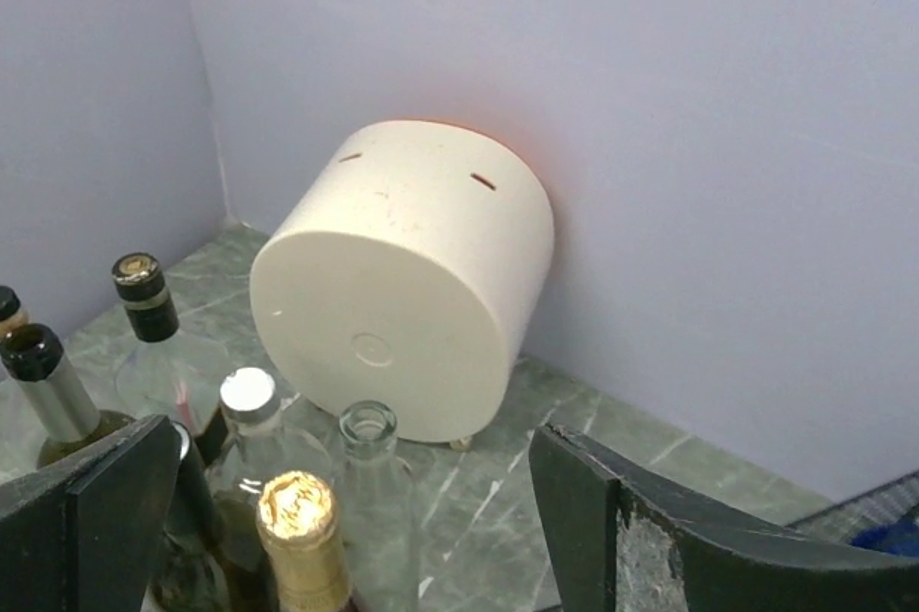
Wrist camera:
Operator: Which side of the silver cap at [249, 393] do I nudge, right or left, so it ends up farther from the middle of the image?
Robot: Right
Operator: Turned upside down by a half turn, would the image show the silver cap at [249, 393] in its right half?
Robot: Yes
